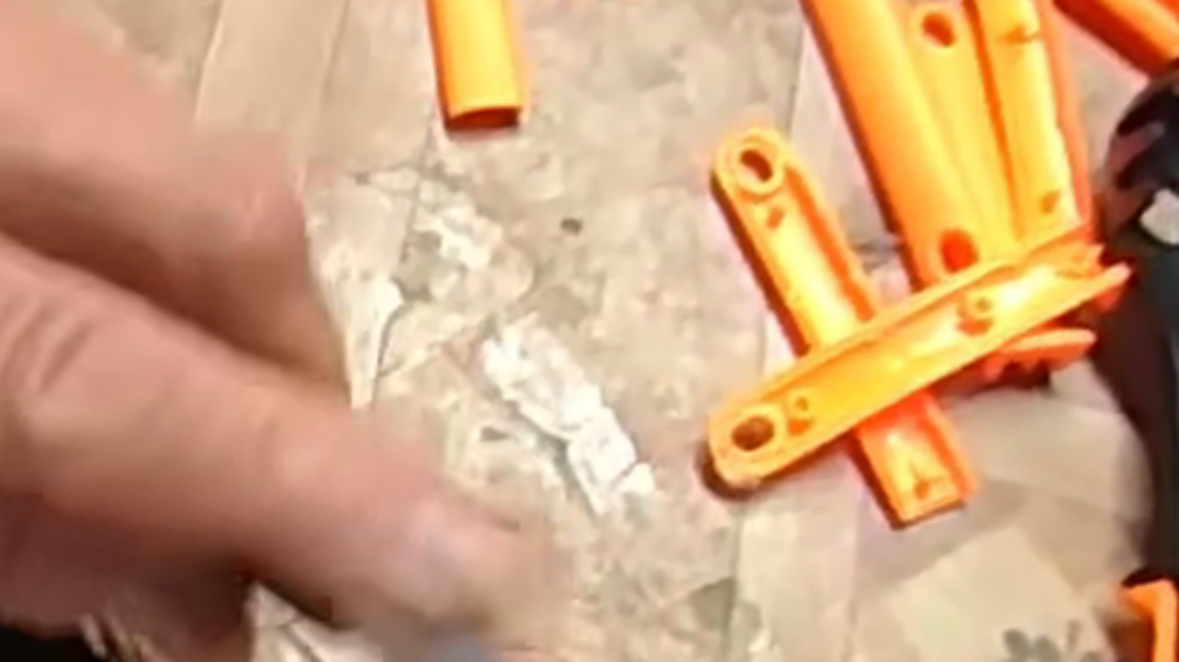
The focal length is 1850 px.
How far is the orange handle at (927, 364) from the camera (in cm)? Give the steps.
Edges: (704, 466), (1100, 248)
True span ≈ 7.7 cm
Apparent span = √((1100 − 704)² + (466 − 248)²) = 452 px
Depth = focal length × true span / apparent span = 1850 × 7.7 / 452 = 31.5 cm
